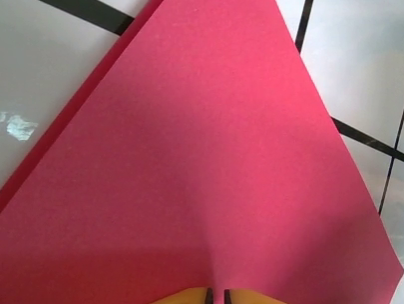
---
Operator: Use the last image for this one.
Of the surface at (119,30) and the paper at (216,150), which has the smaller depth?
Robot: The surface at (119,30) is nearer the lens.
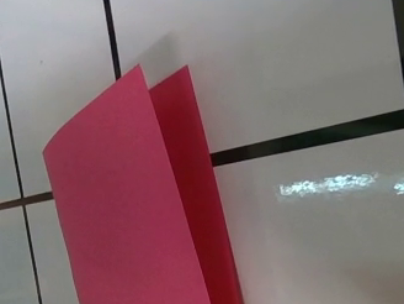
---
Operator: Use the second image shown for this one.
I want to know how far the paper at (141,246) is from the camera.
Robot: I'd say 160 mm.
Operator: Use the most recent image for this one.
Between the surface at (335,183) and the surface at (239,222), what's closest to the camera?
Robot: The nearer one is the surface at (335,183).
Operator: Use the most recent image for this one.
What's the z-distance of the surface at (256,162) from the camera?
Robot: It's 131 mm away.
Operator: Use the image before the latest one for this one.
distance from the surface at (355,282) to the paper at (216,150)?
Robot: It's about 114 mm.
